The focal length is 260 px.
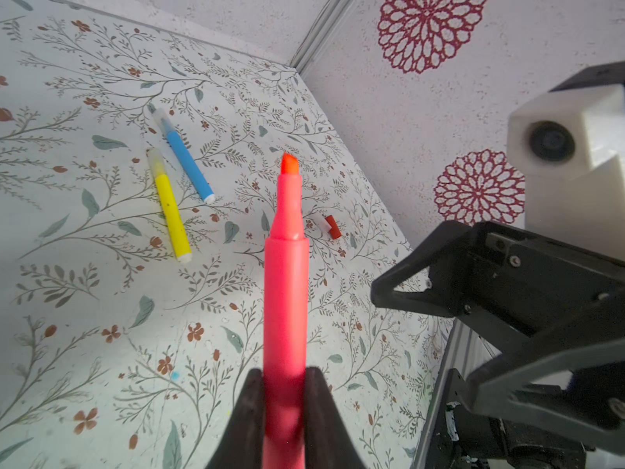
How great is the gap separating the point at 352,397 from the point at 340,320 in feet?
0.294

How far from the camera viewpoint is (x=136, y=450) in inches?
7.14

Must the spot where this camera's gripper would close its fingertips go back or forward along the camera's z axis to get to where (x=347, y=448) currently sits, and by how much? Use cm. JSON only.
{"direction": "back", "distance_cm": 3.4}

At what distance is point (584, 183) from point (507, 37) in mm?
549

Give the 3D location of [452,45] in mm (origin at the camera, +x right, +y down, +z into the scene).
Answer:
(286, -366, 572)

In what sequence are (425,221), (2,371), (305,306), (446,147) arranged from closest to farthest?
(305,306) < (2,371) < (446,147) < (425,221)

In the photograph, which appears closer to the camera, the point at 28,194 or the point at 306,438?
the point at 306,438

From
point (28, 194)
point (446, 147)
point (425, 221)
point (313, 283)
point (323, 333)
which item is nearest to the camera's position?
point (28, 194)

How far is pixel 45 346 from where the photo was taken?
0.558 feet

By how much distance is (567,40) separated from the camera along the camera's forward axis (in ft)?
1.597

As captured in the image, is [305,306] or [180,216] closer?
[305,306]

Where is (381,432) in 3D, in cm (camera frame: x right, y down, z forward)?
(8.5, 23.4, 34.4)

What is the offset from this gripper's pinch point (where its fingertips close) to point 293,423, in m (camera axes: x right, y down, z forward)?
(0.004, 0.005, -0.012)

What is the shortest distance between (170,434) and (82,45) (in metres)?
0.420

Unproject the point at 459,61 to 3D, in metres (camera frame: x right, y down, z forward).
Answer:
(0.300, -0.335, 0.572)

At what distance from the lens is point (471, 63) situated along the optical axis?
56.4 cm

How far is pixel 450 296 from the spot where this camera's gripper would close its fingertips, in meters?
0.155

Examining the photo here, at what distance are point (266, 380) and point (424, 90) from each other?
69.1cm

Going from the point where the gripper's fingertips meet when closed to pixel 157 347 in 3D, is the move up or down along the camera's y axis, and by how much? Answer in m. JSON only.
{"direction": "down", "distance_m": 0.042}

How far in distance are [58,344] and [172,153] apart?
8.81 inches

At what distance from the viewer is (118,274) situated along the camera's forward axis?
220 mm

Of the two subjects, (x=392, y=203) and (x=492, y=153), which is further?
(x=392, y=203)

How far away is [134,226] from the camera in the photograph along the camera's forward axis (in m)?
0.248

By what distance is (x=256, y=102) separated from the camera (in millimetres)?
500

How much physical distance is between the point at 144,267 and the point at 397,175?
615 millimetres

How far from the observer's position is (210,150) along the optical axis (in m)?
0.363

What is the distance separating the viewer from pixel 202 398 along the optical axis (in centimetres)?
22.5
